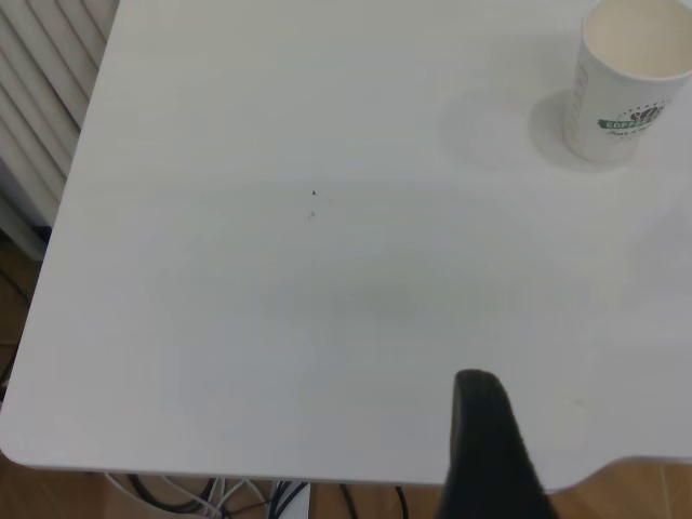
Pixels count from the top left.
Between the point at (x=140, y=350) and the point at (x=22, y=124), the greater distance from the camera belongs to the point at (x=22, y=124).
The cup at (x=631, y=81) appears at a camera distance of 445 mm.
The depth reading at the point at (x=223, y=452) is 456 mm.
